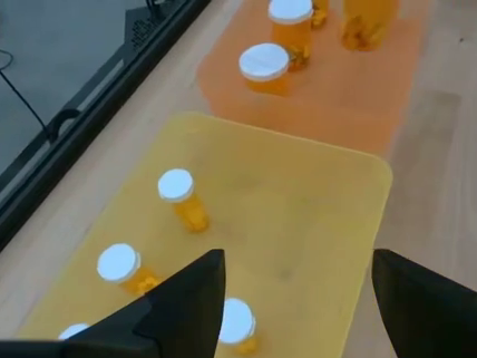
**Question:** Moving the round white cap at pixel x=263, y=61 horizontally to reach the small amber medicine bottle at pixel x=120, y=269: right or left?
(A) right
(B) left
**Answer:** B

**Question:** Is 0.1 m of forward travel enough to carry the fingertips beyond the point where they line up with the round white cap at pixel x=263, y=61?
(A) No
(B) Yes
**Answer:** A

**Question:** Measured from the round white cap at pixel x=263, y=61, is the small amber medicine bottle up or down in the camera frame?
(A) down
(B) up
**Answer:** A

